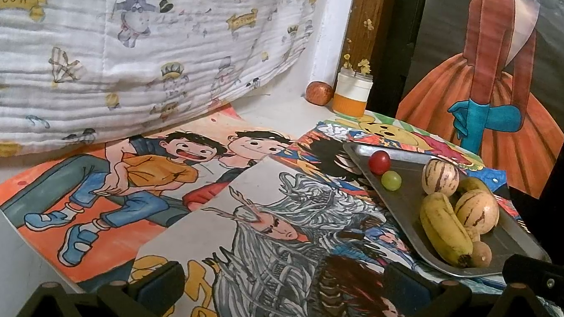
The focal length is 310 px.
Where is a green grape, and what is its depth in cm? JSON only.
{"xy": [391, 181], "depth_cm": 36.3}
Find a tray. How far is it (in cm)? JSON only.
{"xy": [508, 239], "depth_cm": 30.6}
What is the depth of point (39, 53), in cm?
16.7
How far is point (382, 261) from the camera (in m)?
0.221
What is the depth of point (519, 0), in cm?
62.0
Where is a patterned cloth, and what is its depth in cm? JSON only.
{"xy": [111, 18], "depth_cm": 21.1}
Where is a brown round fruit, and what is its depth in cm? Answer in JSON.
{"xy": [319, 92], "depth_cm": 72.5}
